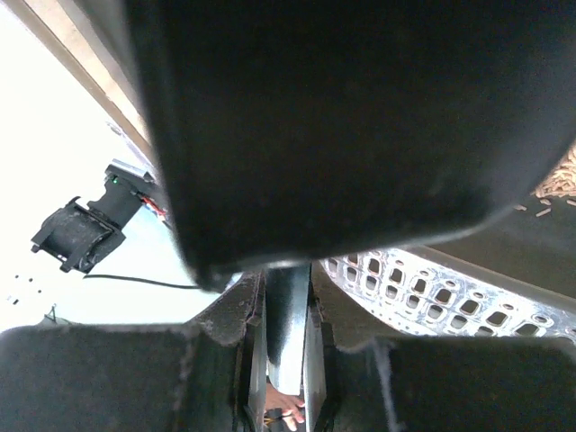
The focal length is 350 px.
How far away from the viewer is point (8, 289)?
437 millimetres

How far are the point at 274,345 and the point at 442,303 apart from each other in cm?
8.0

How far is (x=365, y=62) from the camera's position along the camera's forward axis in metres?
0.051

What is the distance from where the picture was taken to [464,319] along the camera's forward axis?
0.148 metres

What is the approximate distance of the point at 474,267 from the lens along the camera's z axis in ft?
0.419

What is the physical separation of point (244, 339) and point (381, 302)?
0.126 metres

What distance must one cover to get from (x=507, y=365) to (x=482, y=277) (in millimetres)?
104

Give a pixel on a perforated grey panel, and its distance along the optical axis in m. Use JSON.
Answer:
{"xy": [432, 288], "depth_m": 0.144}

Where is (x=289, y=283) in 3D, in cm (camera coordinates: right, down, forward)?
(0.0, 1.8, 9.4)

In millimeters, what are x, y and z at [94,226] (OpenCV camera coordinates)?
(-270, 14, 482)

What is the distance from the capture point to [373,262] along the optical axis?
0.503 feet

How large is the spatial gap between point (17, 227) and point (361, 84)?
904mm

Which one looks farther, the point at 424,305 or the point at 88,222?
the point at 88,222

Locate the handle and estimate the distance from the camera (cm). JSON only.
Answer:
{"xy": [288, 334], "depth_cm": 10.4}

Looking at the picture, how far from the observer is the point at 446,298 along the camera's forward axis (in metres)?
0.144

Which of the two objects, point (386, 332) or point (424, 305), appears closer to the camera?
point (386, 332)

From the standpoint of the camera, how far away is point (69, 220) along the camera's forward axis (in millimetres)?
472

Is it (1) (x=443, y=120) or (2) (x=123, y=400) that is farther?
(1) (x=443, y=120)

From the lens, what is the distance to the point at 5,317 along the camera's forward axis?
0.432 meters
